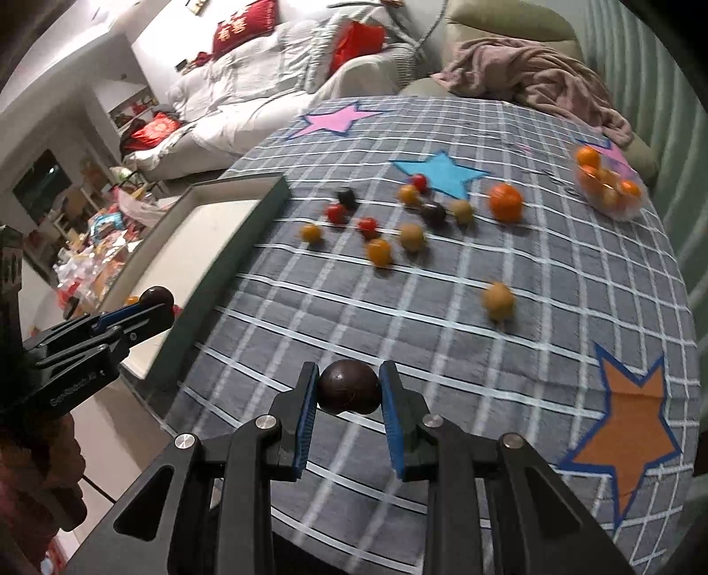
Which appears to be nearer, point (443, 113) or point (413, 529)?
point (413, 529)

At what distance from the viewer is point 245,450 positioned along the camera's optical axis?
0.062m

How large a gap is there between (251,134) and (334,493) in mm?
1502

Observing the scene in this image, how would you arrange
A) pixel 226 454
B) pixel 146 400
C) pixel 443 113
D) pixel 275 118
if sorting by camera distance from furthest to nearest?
pixel 275 118
pixel 443 113
pixel 146 400
pixel 226 454

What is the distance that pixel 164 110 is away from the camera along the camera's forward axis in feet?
5.911

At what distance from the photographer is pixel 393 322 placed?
20.3 cm

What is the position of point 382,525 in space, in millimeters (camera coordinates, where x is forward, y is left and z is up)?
(126, -22, -137)

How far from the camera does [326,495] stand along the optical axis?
14.4 centimetres

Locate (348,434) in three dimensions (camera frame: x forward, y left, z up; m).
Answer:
(0.166, -0.001, -0.087)

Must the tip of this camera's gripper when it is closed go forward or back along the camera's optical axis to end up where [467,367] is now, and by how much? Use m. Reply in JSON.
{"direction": "forward", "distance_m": 0.041}

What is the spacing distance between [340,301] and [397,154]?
0.825ft

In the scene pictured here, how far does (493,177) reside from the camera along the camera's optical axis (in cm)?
27.5

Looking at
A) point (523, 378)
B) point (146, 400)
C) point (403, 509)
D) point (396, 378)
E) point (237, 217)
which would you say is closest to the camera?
point (396, 378)

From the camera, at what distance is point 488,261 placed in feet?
0.697

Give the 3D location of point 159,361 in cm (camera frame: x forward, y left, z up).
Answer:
(20.5, 17.3, -5.5)

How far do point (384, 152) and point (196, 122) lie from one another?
78.36 inches

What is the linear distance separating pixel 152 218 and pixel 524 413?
0.906m

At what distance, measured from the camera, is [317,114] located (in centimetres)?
53.4

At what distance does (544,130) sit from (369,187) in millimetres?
396

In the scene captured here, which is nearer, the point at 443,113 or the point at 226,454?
the point at 226,454

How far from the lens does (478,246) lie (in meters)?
0.224

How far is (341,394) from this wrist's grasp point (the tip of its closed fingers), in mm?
27

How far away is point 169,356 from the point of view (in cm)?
21.4

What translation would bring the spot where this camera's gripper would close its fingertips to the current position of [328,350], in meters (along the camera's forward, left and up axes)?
(0.073, 0.015, 0.000)

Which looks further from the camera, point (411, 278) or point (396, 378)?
point (411, 278)

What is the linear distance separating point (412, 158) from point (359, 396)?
335 millimetres

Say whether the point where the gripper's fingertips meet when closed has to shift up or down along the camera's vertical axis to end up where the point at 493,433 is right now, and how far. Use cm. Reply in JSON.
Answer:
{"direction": "down", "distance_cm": 4.7}
